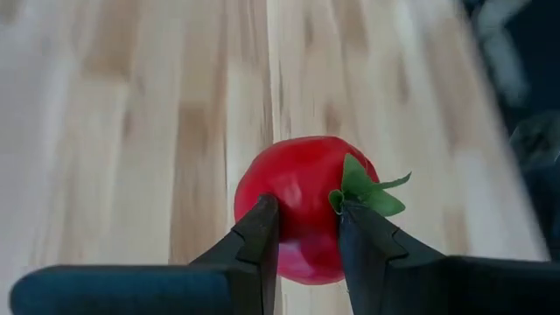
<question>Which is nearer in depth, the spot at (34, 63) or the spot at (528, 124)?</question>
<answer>the spot at (34, 63)</answer>
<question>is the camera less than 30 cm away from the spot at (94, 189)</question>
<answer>yep</answer>
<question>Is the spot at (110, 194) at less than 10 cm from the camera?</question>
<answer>nope</answer>
